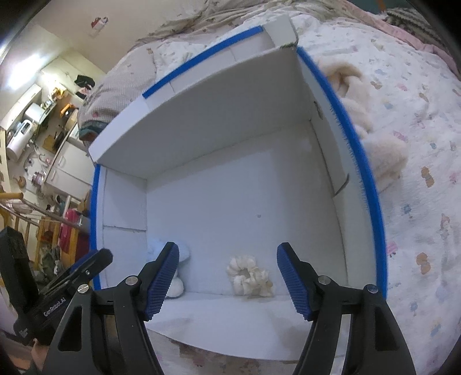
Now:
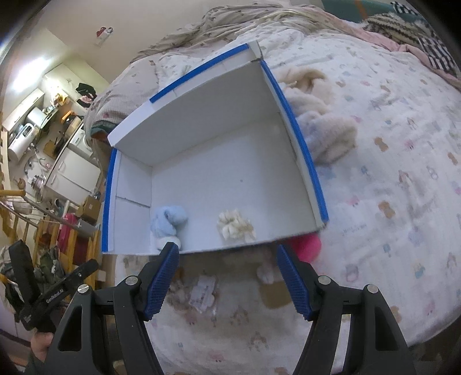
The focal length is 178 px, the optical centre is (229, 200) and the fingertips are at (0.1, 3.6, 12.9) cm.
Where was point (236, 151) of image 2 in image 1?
[253, 169]
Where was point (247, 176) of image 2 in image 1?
[266, 208]
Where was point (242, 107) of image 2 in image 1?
[262, 110]
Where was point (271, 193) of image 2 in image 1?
[298, 236]
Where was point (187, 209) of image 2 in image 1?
[189, 243]
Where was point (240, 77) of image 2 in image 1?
[263, 68]
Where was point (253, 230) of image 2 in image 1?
[272, 285]
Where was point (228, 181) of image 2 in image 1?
[241, 213]
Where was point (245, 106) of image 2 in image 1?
[267, 109]
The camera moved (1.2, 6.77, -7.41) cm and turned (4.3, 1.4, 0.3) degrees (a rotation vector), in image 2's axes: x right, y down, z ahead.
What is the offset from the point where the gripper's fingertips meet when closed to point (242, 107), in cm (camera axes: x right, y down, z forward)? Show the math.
Same point in image 1: (262, 110)
Lens distortion: too large to triangulate
Depth ≈ 27.9 cm
Right of the camera ≈ 2.3 cm
Down from the camera ≈ -16.1 cm
From the fingertips = (right, down, depth) - fingertips = (2.3, -16.1, 27.9) - (0.1, 3.6, 12.9) = (2.2, -19.7, 15.0) cm
Would closing now pinch that exact spot? no
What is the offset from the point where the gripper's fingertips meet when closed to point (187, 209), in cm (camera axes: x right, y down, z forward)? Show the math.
Same point in image 1: (189, 243)
Lens distortion: small
Corrected for the turn = (189, 243) rotated by (-4.3, -1.4, -0.3) degrees = (184, 258)
Disparity in y = 258 - 209 = 49 px
Pixels from centre = 258 - 200 = 58 px
Depth = (focal length · move down - pixels from centre · move ahead) / disparity = (178 · 6.77 - 58 · (-7.41)) / 49 = (1205.06 - (-429.78)) / 49 = 1634.84 / 49 = 33.4 cm
Right of the camera ≈ -8.0 cm
Down from the camera ≈ 1.9 cm
From the fingertips = (right, down, depth) - fingertips = (-8.0, 1.9, 33.4) - (0.1, 3.6, 12.9) = (-8.1, -1.7, 20.5) cm
Would closing now pinch that exact spot? no
